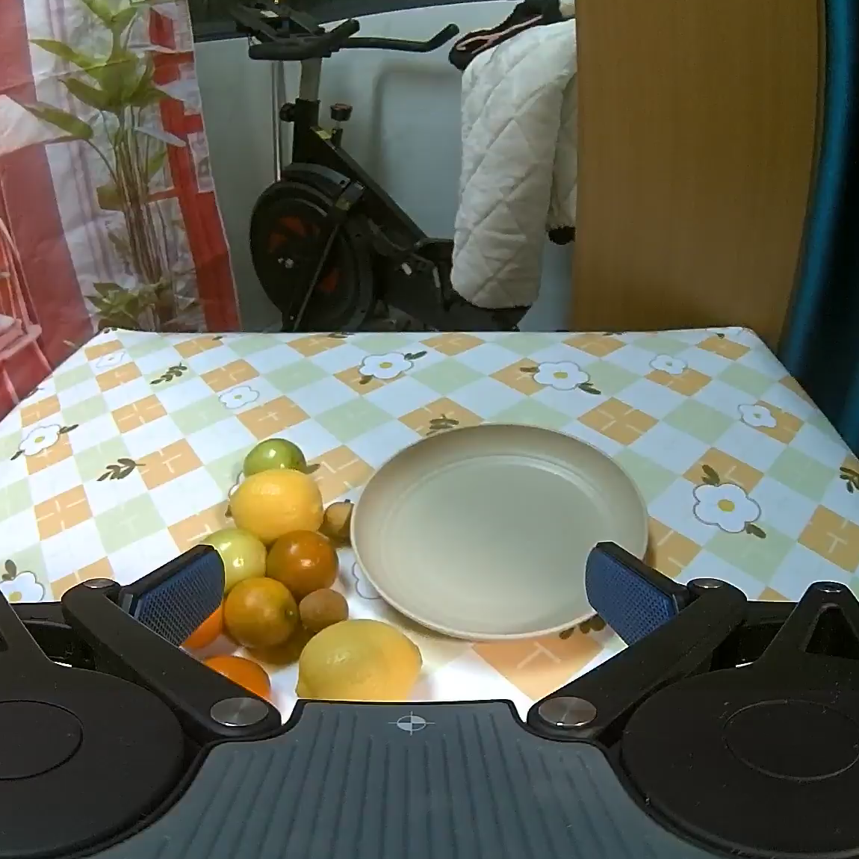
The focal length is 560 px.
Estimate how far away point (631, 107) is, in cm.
56.6
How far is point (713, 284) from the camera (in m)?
0.625
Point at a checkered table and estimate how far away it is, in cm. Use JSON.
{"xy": [715, 411], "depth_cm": 47.0}
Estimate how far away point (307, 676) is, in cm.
26.0
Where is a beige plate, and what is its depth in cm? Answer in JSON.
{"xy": [498, 531], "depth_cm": 37.7}
